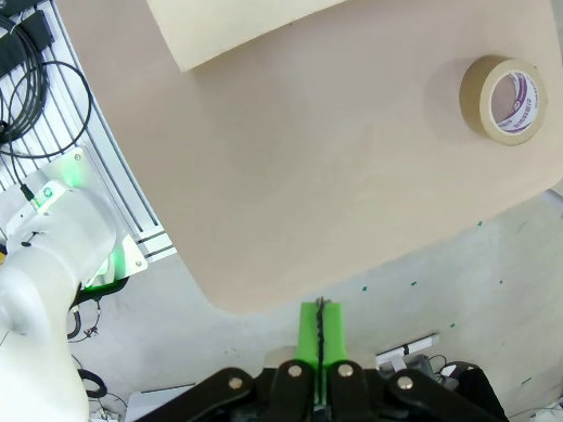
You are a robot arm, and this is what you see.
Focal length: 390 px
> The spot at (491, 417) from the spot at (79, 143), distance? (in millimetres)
Somewhere around 630 mm.
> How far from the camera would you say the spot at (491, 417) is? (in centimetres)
That's 8 cm.
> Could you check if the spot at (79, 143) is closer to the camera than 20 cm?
no
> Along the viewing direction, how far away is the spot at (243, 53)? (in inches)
16 in, roughly.
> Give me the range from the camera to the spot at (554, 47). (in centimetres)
I'd estimate 41 cm.
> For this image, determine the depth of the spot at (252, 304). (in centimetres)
It's roughly 53 cm from the lens.
